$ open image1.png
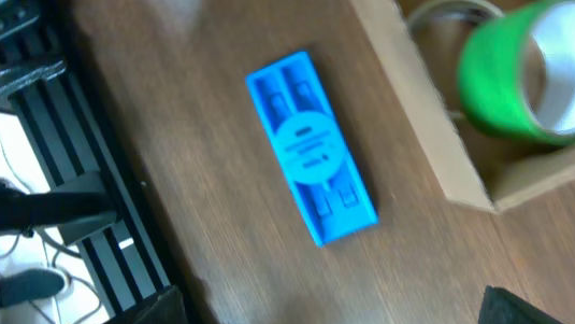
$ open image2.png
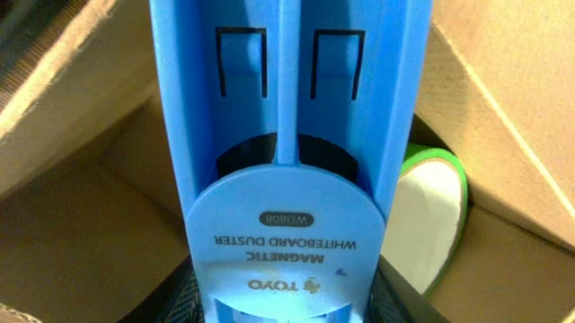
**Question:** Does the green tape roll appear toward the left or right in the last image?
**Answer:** Right.

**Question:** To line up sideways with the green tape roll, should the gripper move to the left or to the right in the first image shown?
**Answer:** Right.

